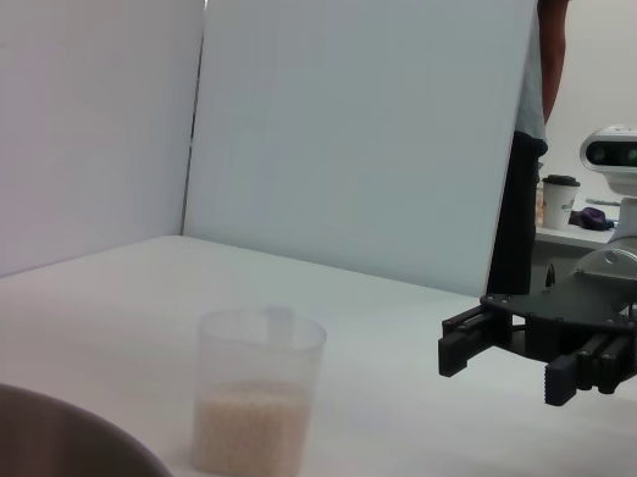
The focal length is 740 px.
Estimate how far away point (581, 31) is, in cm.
235.3
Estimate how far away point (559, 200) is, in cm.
209.3
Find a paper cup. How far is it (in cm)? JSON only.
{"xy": [561, 201], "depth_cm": 209.3}
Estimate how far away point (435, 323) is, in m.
0.73
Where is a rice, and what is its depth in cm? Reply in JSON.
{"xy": [250, 431], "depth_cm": 38.9}
